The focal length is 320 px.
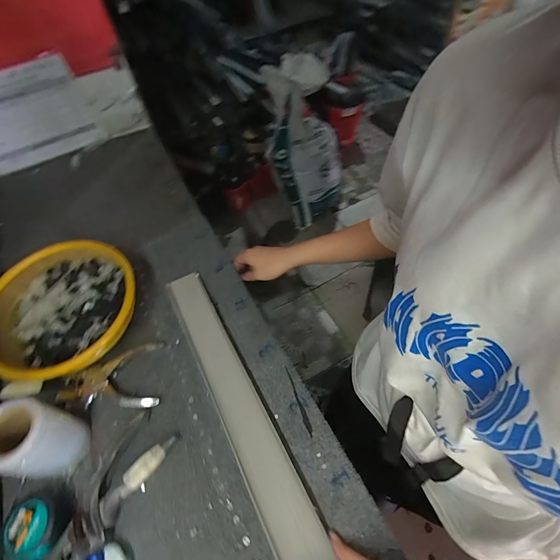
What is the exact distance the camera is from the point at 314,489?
0.399 metres

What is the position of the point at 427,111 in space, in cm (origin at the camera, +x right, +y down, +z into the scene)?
(11.2, -12.8, 24.2)

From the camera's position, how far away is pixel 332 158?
5.434 feet

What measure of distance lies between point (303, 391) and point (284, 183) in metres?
1.383

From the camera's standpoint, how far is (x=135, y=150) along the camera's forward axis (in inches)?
36.26

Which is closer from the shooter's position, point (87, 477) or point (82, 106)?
point (87, 477)

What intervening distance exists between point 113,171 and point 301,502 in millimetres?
926

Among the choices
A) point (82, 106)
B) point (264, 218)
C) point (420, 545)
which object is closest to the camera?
point (82, 106)

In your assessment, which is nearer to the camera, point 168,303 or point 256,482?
point 256,482

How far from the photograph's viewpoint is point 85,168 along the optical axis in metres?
0.900

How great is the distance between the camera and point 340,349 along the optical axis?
4.733 ft

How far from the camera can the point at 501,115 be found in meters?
0.196

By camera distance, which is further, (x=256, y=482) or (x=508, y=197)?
(x=256, y=482)

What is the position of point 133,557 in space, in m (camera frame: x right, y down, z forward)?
(-0.168, 0.319, 0.367)

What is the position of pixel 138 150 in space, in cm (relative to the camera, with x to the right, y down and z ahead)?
(-40.7, -37.0, 91.5)

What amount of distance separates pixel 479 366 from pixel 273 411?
0.944 feet

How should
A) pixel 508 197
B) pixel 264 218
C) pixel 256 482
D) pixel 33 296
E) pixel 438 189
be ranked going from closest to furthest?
pixel 508 197, pixel 438 189, pixel 256 482, pixel 33 296, pixel 264 218

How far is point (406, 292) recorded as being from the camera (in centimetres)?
27.1

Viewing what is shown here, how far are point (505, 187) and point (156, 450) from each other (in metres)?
0.467

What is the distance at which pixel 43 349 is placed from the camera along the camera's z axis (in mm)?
509

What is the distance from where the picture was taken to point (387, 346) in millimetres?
341

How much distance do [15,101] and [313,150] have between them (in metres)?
1.146

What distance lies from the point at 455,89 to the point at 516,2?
1.595ft
